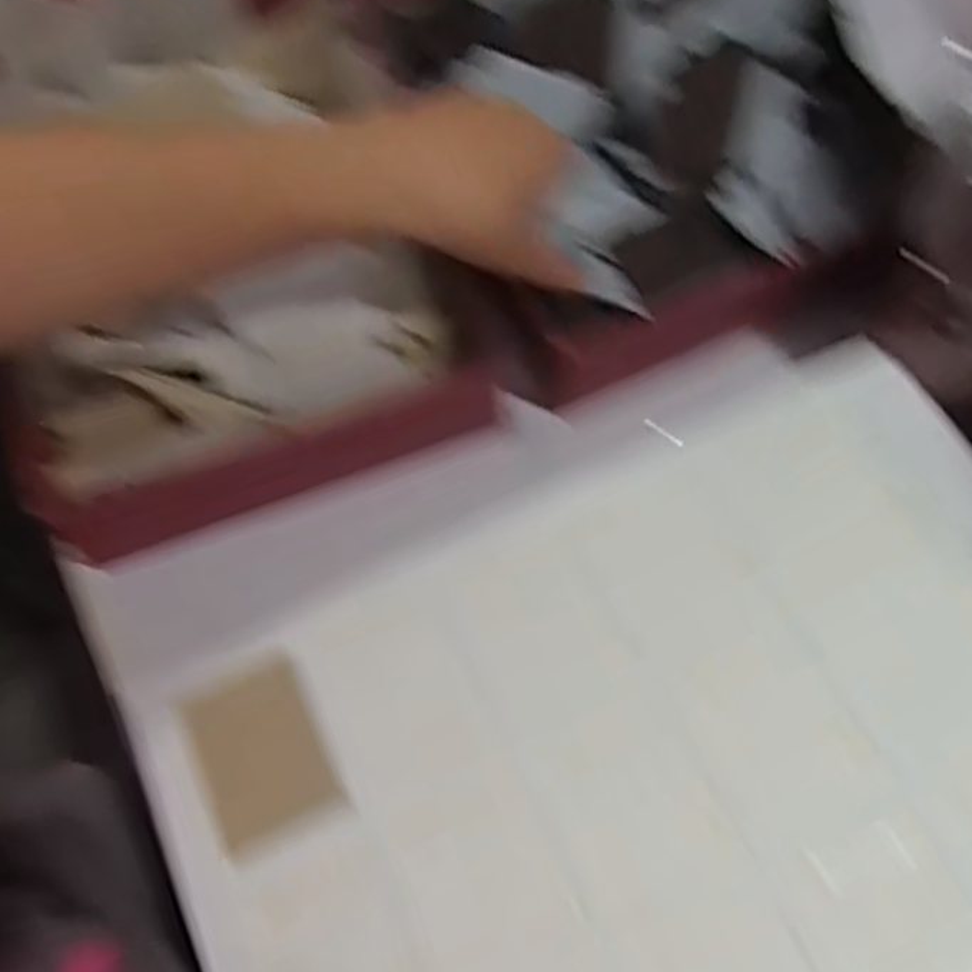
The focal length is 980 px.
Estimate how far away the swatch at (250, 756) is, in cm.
36.4
